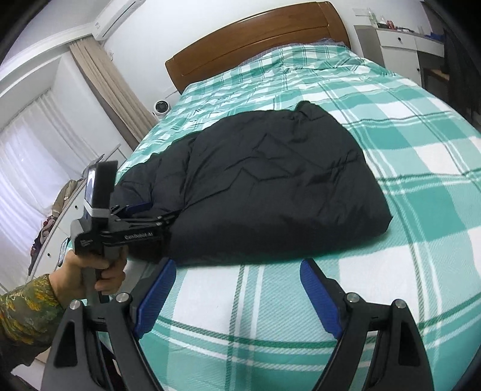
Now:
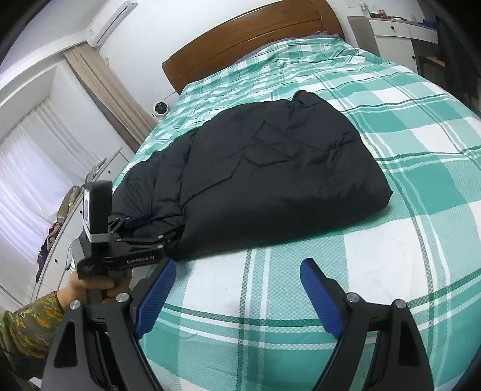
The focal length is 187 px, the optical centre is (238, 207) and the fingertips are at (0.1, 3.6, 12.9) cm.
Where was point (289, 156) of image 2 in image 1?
[290, 172]
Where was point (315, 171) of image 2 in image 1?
[316, 190]
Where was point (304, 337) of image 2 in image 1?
[292, 358]
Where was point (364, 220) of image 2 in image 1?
[361, 245]
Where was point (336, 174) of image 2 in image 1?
[337, 195]
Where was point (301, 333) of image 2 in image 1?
[289, 354]
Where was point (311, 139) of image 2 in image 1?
[313, 155]
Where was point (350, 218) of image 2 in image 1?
[347, 242]
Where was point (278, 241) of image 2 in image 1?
[272, 260]
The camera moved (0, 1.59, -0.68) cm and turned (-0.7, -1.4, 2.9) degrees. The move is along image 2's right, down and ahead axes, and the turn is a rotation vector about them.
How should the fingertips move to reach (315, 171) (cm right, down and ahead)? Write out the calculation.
In image 1: (316, 190)
Lens distortion: too large to triangulate
Estimated depth ~ 17.3 cm
Right of the camera ~ 7.8 cm
Down from the camera ~ -3.6 cm
Offset = (right, down, depth) - fingertips = (7.8, -3.6, 17.3) - (0.1, 3.6, 12.9) = (7.7, -7.2, 4.4) cm
Between the fingers? no
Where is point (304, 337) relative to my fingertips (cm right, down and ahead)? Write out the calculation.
In image 1: (292, 358)
Lens distortion: too large to triangulate
Estimated depth ~ 12.2 cm
Right of the camera ~ 5.5 cm
Down from the camera ~ 11.0 cm
Offset = (right, down, depth) - fingertips = (5.5, 11.0, 12.2) - (0.1, 3.6, 12.9) = (5.4, 7.4, -0.7) cm
Between the fingers? no
